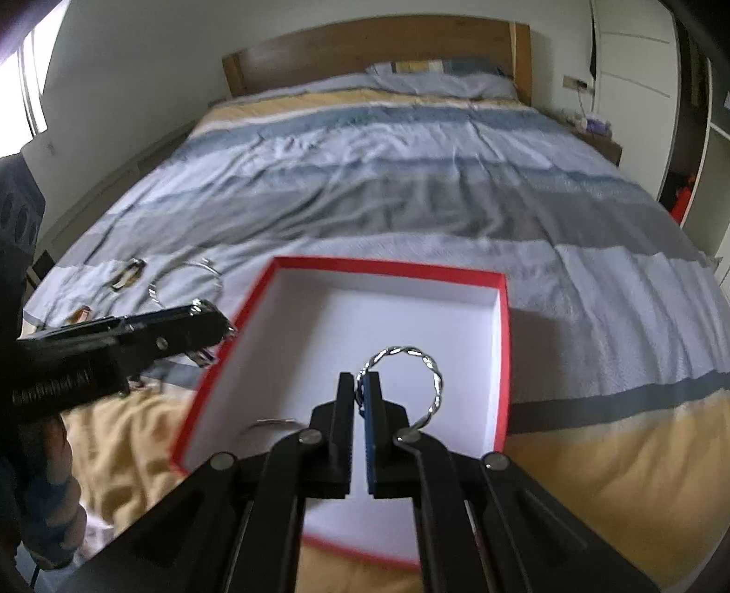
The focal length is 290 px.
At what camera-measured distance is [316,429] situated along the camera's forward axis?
8.0 cm

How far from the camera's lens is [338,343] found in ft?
0.751

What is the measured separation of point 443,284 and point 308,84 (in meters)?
1.469

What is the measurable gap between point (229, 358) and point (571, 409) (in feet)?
0.874

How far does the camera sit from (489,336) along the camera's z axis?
20.8 cm

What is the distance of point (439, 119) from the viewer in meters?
0.698

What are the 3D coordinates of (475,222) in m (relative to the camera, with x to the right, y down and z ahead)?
(0.128, -0.087, 0.307)

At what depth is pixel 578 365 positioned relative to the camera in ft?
0.574

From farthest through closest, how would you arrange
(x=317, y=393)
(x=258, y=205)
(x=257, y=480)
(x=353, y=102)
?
(x=353, y=102)
(x=258, y=205)
(x=317, y=393)
(x=257, y=480)

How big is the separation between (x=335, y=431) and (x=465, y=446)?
12.1 centimetres

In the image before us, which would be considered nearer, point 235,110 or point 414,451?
point 414,451

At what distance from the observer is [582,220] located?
293 millimetres

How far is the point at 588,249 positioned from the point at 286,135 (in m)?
0.840

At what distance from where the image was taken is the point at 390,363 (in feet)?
0.690

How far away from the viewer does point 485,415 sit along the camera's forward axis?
0.556 feet

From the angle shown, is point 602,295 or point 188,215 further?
point 188,215

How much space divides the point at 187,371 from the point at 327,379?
0.139 meters

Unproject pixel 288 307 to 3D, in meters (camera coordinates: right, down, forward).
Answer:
(-0.072, 0.011, 0.262)

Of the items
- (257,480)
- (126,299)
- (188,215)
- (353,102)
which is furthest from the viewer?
(353,102)

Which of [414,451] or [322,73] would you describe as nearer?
[414,451]

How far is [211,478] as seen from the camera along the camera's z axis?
5.4cm

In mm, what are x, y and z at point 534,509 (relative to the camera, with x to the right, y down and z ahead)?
(42, 51, 45)

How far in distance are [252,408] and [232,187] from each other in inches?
18.40
